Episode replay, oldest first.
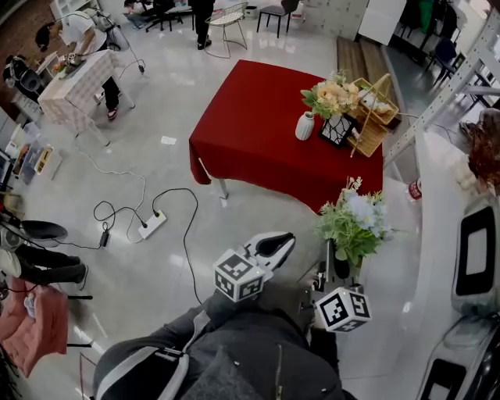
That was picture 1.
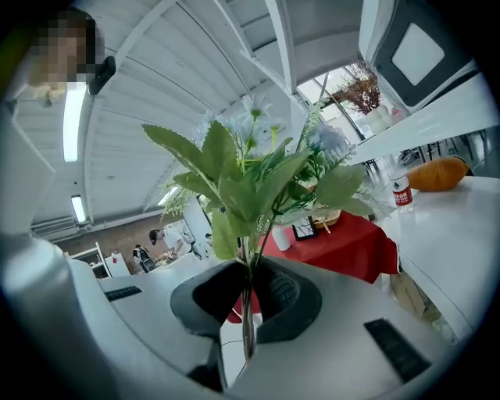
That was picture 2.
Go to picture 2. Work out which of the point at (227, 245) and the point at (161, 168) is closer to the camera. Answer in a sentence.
The point at (227, 245) is nearer.
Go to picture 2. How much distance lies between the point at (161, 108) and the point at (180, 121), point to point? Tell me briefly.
1.4 feet
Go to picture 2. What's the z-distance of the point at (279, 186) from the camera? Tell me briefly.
Roughly 0.3 feet.
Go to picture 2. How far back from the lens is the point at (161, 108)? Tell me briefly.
4.3 feet, roughly.
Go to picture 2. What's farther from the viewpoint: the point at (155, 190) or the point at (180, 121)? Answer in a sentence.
I'd go with the point at (155, 190).
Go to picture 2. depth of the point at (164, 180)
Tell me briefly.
Somewhere near 10.0 feet.
